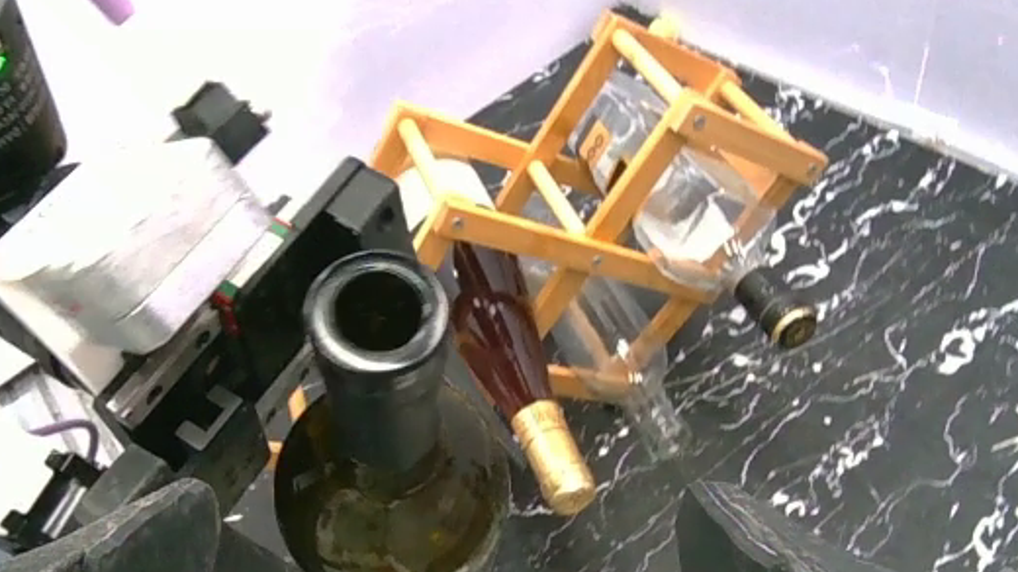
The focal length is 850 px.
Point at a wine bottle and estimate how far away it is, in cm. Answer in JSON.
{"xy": [390, 478], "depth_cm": 22.2}
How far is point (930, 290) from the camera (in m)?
0.659
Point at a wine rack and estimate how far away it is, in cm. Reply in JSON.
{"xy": [713, 124], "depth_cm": 49.3}
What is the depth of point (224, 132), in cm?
17.6
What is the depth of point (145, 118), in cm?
77.9
